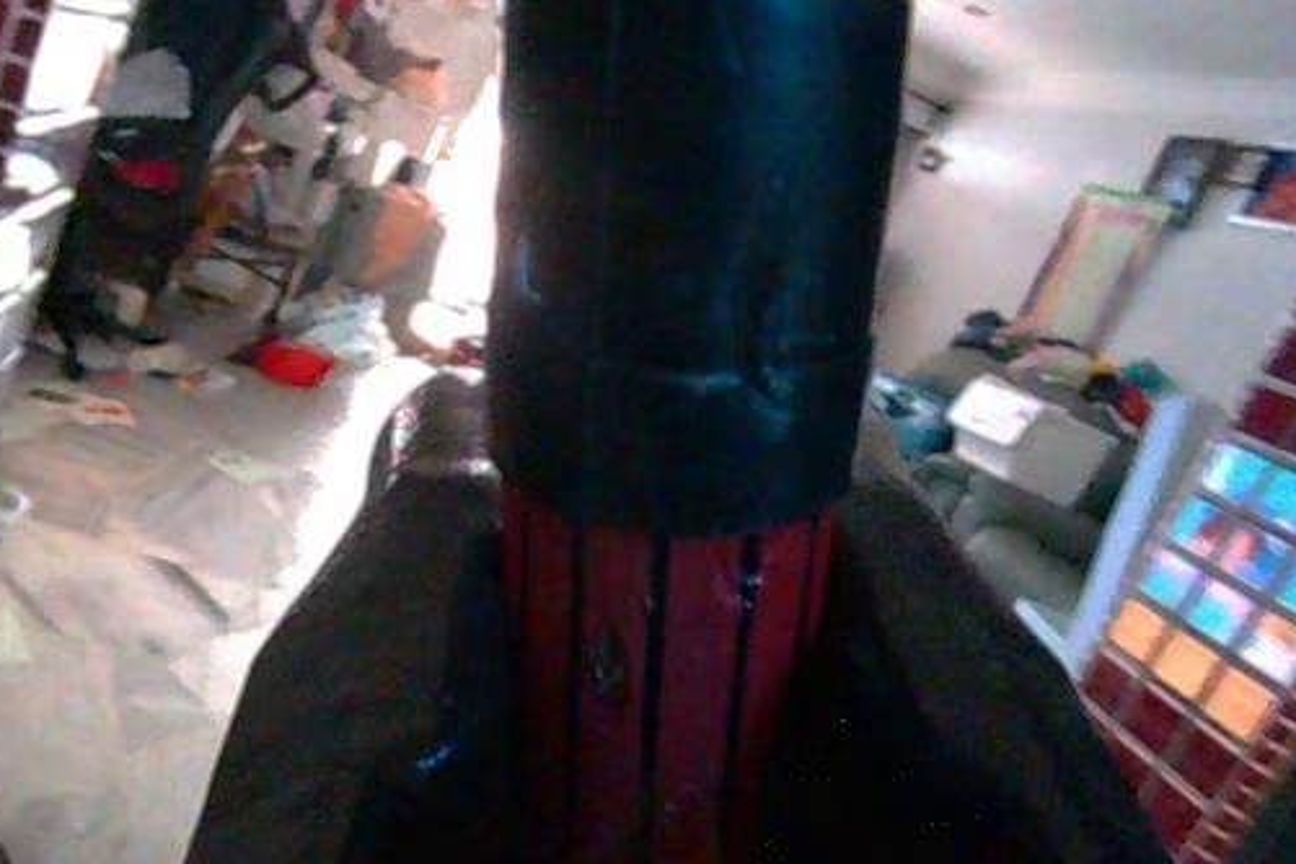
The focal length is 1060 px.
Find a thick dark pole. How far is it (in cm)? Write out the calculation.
Position in the image: (691, 482)
Opposite edges: (493, 355), (865, 375)
Size in pixels = √((865 − 493)² + (375 − 355)²) = 373 px
Actual size ≈ 2.1 cm
Depth = focal length × actual size ÷ size in pixels = 1060 × 2.1 ÷ 373 = 6.0 cm
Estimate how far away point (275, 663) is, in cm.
6.3
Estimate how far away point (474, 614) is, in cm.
6.3
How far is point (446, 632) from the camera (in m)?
0.06
